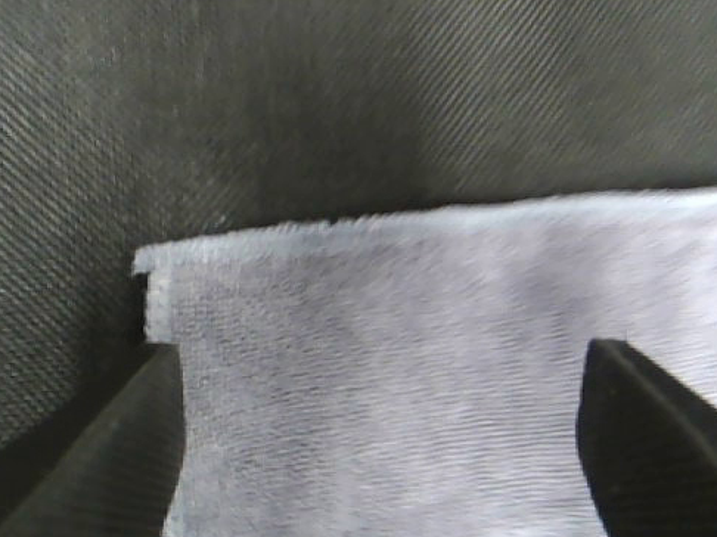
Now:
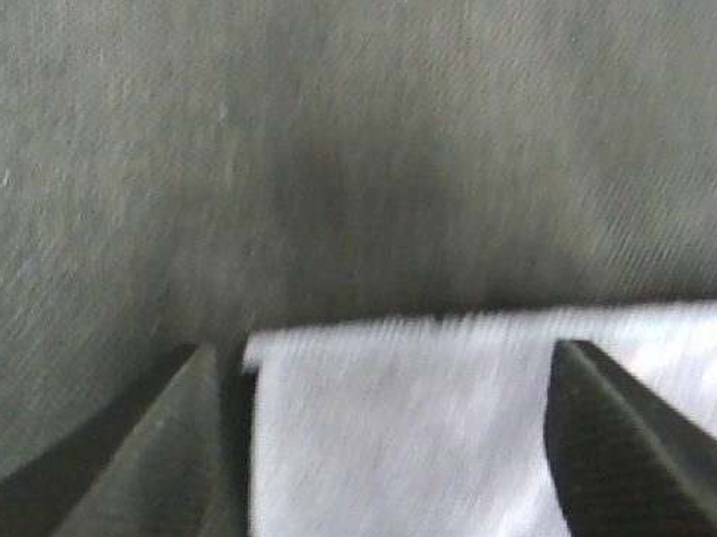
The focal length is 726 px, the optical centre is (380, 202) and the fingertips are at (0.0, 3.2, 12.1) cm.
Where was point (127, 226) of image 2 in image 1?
[94, 121]
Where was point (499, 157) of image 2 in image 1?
[478, 69]
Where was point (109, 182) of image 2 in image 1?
[76, 76]
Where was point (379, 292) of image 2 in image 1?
[353, 197]
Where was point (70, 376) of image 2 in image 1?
[37, 268]
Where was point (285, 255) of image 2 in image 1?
[257, 159]
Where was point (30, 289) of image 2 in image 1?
out of view
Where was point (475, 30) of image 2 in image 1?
out of view
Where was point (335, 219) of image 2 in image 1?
[309, 125]
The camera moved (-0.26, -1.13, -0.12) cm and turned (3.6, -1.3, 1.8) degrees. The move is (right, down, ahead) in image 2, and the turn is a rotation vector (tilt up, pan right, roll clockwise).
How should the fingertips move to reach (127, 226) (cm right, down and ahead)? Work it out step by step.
In image 1: (94, 121)
Lens distortion: small
Corrected for the turn = (94, 121) rotated by (-3.6, 1.3, -1.8) degrees = (112, 176)
Parallax in y = 176 - 226 = -50 px
Pixels from centre = 176 - 202 = -26 px
Depth = (focal length * move down - pixels from centre * move ahead) / parallax = (726 * (-1.13) - (-26) * (-0.12)) / (-50) = (-820.38 - 3.12) / (-50) = -823.5 / (-50) = 16.5 cm
Right of the camera = (x - centre x) * depth / focal length = (127 - 380) * 16.5 / 726 = -5.8 cm
Down from the camera = (y - centre y) * depth / focal length = (226 - 202) * 16.5 / 726 = 0.5 cm
From the fingertips = (right, down, depth) - fingertips = (-5.8, 0.5, 16.5) - (0.0, 3.2, 12.1) = (-5.8, -2.7, 4.4) cm
Is that point where the fingertips would close? no
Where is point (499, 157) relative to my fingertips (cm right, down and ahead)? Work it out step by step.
In image 1: (478, 69)
Lens distortion: small
Corrected for the turn = (478, 69) rotated by (-3.6, 1.3, -1.8) degrees = (490, 112)
Parallax in y = 112 - 157 = -45 px
Pixels from centre = 112 - 202 = -90 px
Depth = (focal length * move down - pixels from centre * move ahead) / parallax = (726 * (-1.13) - (-90) * (-0.12)) / (-45) = (-820.38 - 10.8) / (-45) = -831.18 / (-45) = 18.5 cm
Right of the camera = (x - centre x) * depth / focal length = (499 - 380) * 18.5 / 726 = 3.0 cm
Down from the camera = (y - centre y) * depth / focal length = (157 - 202) * 18.5 / 726 = -1.1 cm
From the fingertips = (right, down, depth) - fingertips = (3.0, -1.1, 18.5) - (0.0, 3.2, 12.1) = (3.0, -4.3, 6.4) cm
Is that point where the fingertips would close? no
